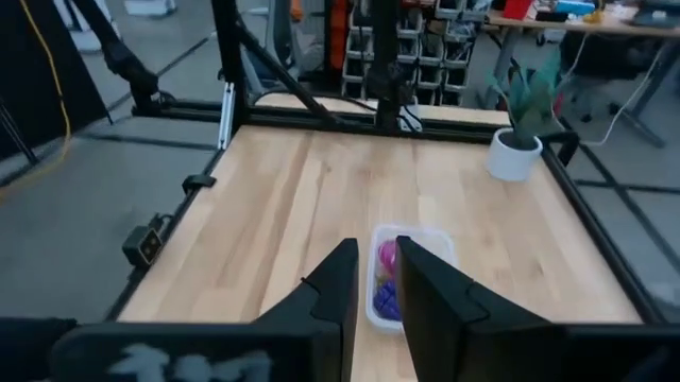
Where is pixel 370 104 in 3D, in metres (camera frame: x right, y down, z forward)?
(0.083, -0.252, 0.963)

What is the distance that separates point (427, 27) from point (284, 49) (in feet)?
3.21

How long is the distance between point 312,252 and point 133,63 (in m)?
0.62

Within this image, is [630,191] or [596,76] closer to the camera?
[630,191]

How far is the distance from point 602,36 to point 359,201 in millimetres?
2893

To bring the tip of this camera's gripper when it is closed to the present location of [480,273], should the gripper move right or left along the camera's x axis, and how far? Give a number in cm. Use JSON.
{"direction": "right", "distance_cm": 20.9}

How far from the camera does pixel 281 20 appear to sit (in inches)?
83.18

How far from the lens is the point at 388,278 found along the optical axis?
50.0cm

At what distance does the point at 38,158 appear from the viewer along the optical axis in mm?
2145

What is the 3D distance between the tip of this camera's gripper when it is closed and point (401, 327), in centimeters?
33.5

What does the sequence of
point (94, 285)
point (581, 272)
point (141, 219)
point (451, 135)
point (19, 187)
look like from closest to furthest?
point (581, 272) < point (451, 135) < point (94, 285) < point (141, 219) < point (19, 187)

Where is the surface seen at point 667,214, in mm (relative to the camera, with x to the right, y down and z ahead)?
(1946, 125, 2014)

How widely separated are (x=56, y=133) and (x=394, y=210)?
255.9 centimetres

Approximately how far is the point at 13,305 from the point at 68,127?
4.412 ft

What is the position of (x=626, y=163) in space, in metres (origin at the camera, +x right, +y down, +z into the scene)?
(2.027, -0.213, 2.399)

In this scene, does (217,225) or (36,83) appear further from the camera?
(36,83)

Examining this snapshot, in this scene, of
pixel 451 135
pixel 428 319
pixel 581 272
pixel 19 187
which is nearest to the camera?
pixel 428 319

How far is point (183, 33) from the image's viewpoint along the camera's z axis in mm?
3996

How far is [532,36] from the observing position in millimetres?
3267

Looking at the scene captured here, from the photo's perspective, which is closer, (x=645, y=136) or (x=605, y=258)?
(x=605, y=258)

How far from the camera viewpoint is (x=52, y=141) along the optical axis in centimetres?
225.7

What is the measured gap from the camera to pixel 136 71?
0.78 m

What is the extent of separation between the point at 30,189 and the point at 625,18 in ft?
12.38

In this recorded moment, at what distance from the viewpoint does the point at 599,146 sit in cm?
257.9

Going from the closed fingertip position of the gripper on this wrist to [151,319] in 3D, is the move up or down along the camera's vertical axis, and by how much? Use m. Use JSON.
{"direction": "down", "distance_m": 0.151}

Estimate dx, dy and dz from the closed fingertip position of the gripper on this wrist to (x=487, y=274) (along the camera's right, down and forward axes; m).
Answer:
(0.219, 0.108, 0.424)

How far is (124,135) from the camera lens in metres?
2.38
